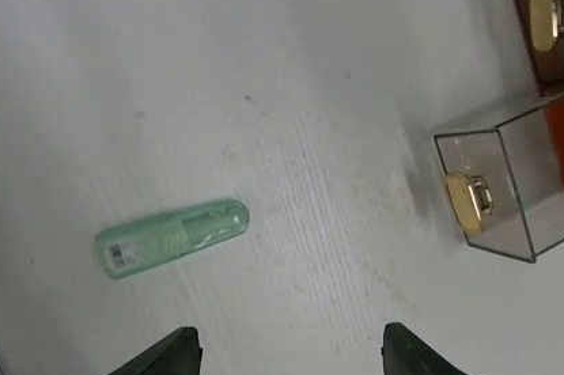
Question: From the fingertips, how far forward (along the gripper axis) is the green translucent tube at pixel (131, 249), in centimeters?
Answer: 11.7 centimeters.

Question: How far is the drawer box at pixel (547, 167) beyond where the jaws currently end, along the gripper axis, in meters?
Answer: 0.211 meters.

